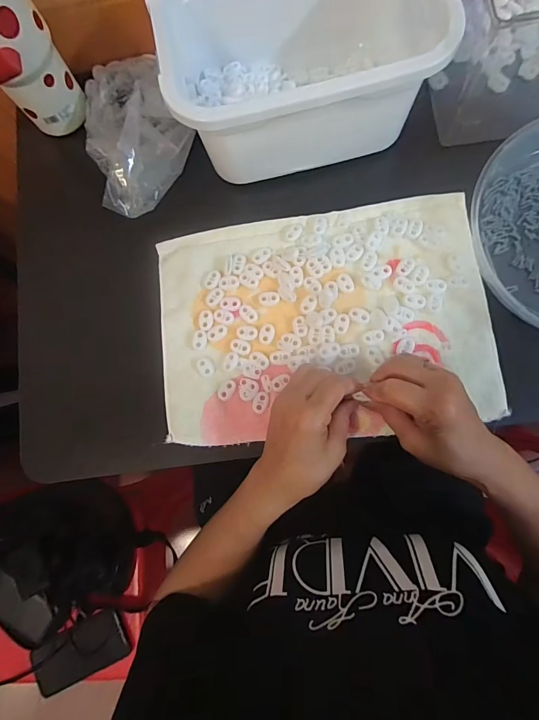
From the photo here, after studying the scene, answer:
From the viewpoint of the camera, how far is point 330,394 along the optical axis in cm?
30.7

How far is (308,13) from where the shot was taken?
0.403 metres

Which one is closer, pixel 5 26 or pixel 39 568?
pixel 5 26

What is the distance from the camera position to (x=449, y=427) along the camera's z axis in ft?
0.959

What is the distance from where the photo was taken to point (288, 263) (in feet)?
1.287

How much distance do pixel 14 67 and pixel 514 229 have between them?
0.505 m

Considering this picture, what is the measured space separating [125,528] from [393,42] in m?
0.774

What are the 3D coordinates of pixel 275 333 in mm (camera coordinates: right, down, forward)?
(6, -28, 384)

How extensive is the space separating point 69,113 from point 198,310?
0.294 meters

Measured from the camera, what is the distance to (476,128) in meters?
0.403

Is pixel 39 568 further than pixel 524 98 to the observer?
Yes

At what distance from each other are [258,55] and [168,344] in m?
0.355

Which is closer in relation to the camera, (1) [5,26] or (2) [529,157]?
(1) [5,26]

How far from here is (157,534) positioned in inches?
26.24

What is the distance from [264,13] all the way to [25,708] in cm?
127.6

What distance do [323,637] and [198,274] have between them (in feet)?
1.601

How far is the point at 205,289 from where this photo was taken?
39.9cm

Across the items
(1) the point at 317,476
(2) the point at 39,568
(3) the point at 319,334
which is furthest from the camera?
(2) the point at 39,568

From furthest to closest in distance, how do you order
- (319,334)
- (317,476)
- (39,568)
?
1. (39,568)
2. (319,334)
3. (317,476)

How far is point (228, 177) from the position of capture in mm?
416

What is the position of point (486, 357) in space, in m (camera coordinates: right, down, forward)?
(0.214, -0.003, 0.363)

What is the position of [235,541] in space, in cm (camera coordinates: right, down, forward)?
(-3.2, 17.1, 34.7)

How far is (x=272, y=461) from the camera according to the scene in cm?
32.2
